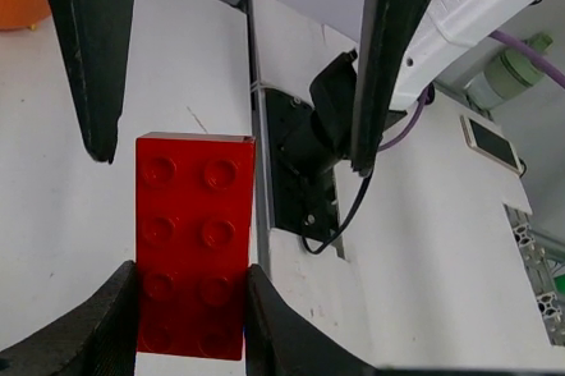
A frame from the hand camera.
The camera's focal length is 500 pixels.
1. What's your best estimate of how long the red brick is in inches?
Lengthwise, the red brick comes in at around 2.4 inches.
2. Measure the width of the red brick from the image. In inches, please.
The real-world width of the red brick is close to 1.2 inches.
